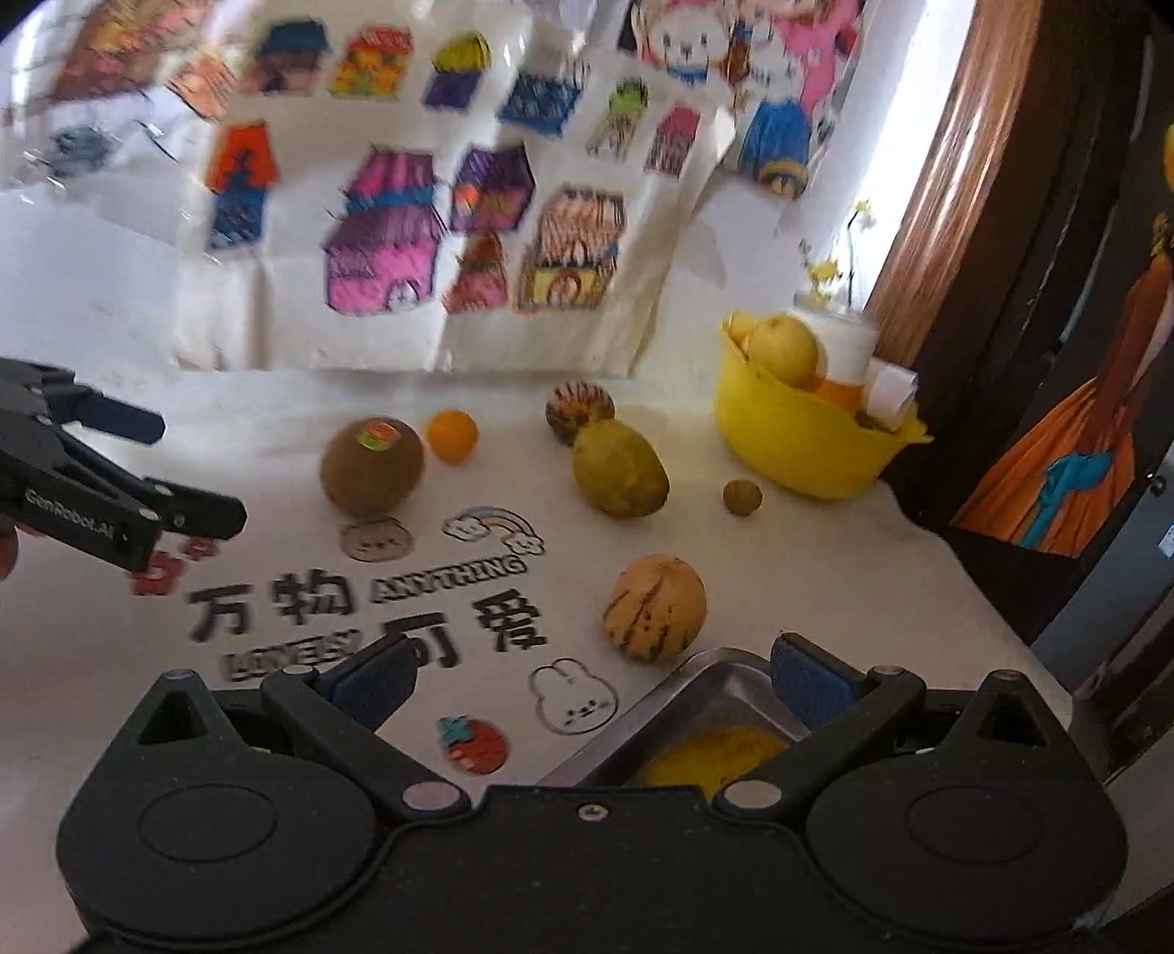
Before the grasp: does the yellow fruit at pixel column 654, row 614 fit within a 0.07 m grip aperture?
yes

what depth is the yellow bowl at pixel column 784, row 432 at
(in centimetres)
about 40.7 cm

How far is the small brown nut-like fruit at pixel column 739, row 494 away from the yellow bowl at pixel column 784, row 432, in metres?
about 0.064 m

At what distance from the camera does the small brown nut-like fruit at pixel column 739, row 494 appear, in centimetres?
about 39.7 cm

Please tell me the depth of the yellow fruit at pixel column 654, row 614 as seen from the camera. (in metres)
about 0.248 m

